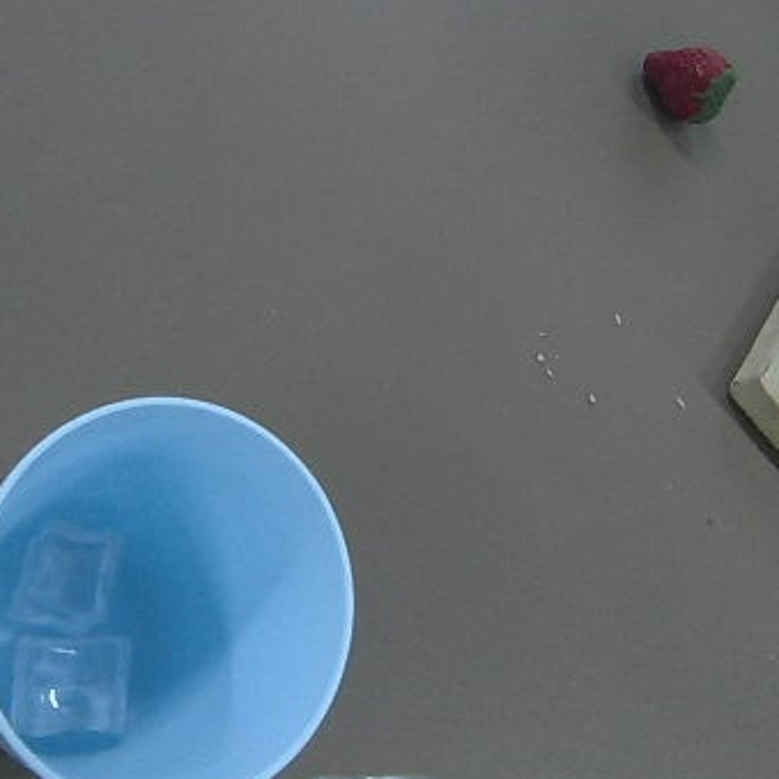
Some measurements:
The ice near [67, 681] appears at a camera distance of 26 cm.
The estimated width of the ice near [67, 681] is 3 cm.
